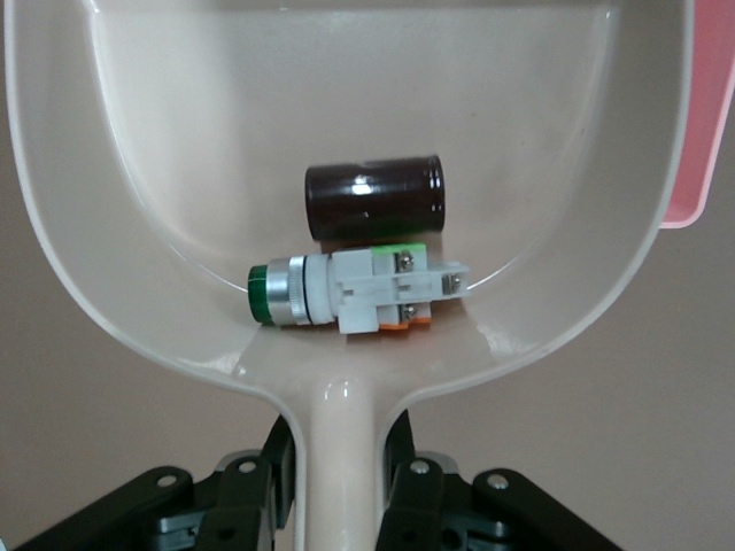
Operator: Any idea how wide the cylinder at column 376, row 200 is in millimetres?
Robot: About 32 millimetres.
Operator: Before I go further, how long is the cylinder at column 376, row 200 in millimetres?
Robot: About 56 millimetres.
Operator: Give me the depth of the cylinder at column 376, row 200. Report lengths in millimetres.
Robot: About 183 millimetres.
